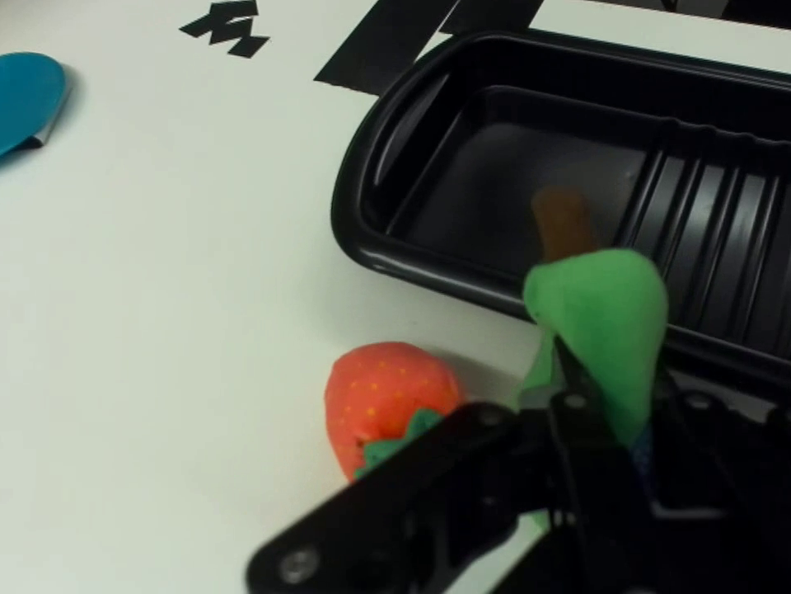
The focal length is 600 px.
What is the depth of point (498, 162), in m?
0.290
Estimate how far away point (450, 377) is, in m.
0.195
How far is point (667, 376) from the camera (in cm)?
14.2
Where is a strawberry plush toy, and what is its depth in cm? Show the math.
Location: (395, 393)
Edges: (328, 432), (436, 357)
Apparent size = sqrt((436 - 328)**2 + (432 - 357)**2) = 131 px
Real size ~ 4.1 cm
Distance from the camera = focal length * real size / apparent size = 600 * 4.1 / 131 = 18.8 cm
